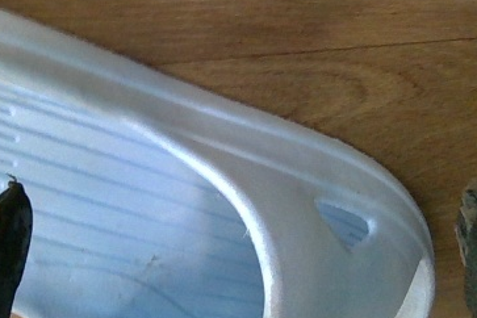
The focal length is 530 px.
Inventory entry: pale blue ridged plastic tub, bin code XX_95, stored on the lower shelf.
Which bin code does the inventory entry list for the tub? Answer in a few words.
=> XX_95
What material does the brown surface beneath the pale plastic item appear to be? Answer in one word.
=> Wood
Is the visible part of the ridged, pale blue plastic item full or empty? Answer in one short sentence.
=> The part in view is empty.
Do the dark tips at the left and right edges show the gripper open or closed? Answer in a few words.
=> It is open
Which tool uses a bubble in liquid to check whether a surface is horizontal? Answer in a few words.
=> A spirit level
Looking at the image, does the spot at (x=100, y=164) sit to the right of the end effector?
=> nope
